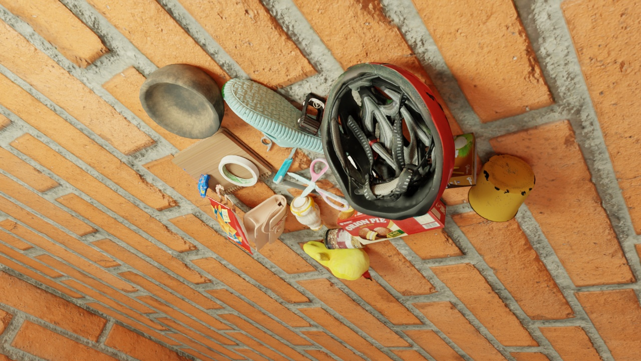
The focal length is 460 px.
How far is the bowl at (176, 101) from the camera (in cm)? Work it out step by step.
Endpoints: (140, 101), (223, 101)
Actual size ≈ 16.3 cm
Apparent size = 223 - 140 = 83 px
Distance from the camera = focal length × actual size / apparent size = 460 × 16.3 / 83 = 90.3 cm
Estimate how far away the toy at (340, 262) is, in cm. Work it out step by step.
Endpoints: (303, 249), (369, 260)
Actual size ≈ 18.9 cm
Apparent size = √((369 - 303)² + (260 - 249)²) = 67 px
Distance from the camera = focal length × actual size / apparent size = 460 × 18.9 / 67 = 129.8 cm
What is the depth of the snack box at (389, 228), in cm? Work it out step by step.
Endpoints: (336, 222), (446, 212)
Actual size ≈ 25.9 cm
Apparent size = √((446 - 336)² + (222 - 212)²) = 110 px
Distance from the camera = focal length × actual size / apparent size = 460 × 25.9 / 110 = 108.3 cm
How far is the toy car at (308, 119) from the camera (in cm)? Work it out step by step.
Endpoints: (317, 95), (306, 132)
Actual size ≈ 7.2 cm
Apparent size = √((317 - 306)² + (132 - 95)²) = 39 px
Distance from the camera = focal length × actual size / apparent size = 460 × 7.2 / 39 = 84.9 cm
